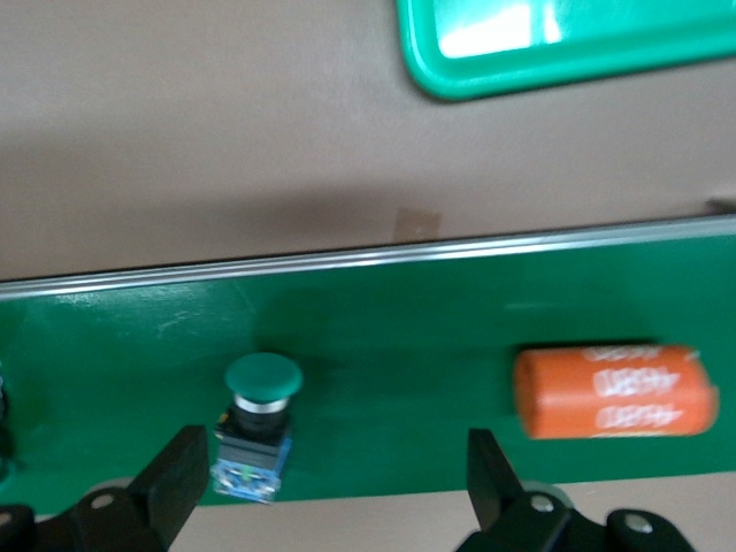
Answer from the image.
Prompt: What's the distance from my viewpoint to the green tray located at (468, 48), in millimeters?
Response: 253 millimeters

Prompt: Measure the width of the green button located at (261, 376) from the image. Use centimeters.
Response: 2.7 centimeters

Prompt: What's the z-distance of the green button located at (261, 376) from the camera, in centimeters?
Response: 23.5 centimeters

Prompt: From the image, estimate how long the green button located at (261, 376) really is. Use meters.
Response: 0.040 meters

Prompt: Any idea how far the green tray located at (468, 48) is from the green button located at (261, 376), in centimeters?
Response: 21.7 centimeters

